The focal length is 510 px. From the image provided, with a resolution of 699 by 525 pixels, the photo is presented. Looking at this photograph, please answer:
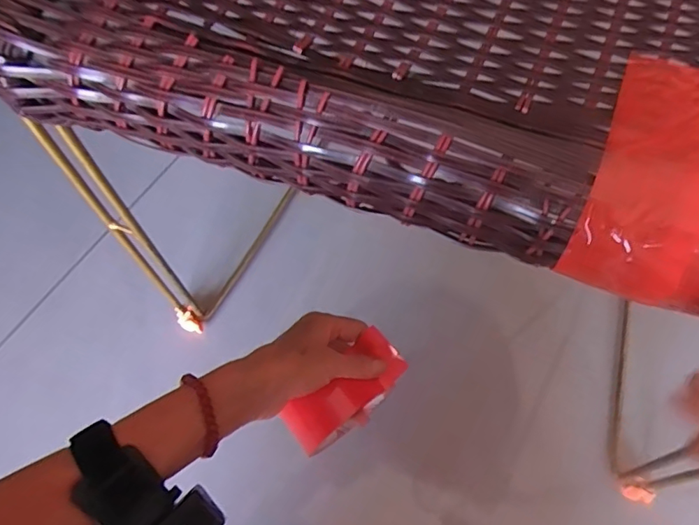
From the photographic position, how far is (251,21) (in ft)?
0.800

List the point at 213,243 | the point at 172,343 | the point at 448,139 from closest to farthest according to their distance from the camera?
the point at 448,139, the point at 172,343, the point at 213,243

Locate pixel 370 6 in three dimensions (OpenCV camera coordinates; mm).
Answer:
(10, -123, 246)

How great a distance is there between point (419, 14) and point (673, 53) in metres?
0.118

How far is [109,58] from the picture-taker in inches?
9.45

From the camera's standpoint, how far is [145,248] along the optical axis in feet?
1.610

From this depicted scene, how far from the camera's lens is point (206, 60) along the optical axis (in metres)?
0.229

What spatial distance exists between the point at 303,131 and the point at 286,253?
50.1cm

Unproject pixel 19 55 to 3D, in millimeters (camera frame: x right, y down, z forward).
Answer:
(-152, -95, 249)

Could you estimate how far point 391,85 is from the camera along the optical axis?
8.61 inches

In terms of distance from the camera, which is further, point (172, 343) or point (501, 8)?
point (172, 343)

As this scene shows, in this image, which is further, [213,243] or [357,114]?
[213,243]

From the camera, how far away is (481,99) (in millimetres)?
215

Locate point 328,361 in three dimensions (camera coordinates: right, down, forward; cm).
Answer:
(-1.4, 7.2, 37.4)

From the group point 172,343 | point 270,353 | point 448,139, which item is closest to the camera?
point 448,139

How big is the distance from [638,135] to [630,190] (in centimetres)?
2.4

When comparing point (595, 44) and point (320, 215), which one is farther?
point (320, 215)

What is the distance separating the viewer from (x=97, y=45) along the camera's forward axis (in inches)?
9.59

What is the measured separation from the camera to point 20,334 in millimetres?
626

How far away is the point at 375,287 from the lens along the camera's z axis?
851mm

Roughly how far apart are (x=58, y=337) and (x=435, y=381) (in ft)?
1.904

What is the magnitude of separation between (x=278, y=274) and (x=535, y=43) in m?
0.524
